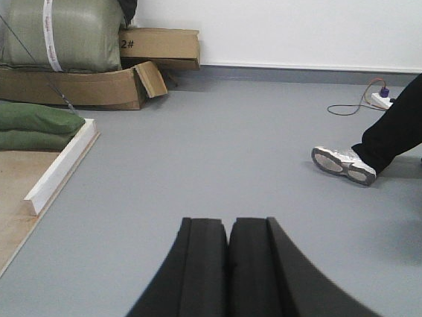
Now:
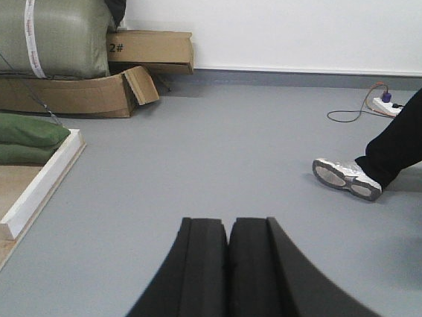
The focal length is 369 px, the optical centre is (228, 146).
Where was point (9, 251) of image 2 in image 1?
[32, 225]
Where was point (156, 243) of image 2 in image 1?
[167, 220]
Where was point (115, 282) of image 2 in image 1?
[130, 252]
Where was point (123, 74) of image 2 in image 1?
[134, 68]
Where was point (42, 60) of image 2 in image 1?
[58, 54]
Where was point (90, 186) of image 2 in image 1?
[104, 170]
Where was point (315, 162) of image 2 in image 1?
[314, 150]
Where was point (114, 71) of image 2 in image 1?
[125, 66]
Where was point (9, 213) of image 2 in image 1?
[32, 191]
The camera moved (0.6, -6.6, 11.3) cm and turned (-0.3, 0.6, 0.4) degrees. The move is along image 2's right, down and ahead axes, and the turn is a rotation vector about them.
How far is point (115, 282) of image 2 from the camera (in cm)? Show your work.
Match in image 1: (130, 252)
Lens distortion: small
Without the rotation = (130, 252) rotated by (0.3, -0.6, -0.4) degrees = (127, 251)
Shift in y = 251 - 282 = -31 px
Pixels from centre = 251 - 146 = 105 px
Depth = (focal length × move down - pixels from centre × move ahead) / shift = (369 × (-6.6) - 105 × 11.3) / (-31) = (-2435.4 - 1186.5) / (-31) = -3621.9 / (-31) = 116.8 cm
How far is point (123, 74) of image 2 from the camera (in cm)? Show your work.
Match in image 1: (134, 68)
Lens distortion: small
Without the rotation = (134, 68) rotated by (0.3, -0.6, -0.4) degrees = (129, 66)
Shift in y = 66 - 74 = -8 px, too small to triangulate
Depth by eye ≈ 201.5 cm
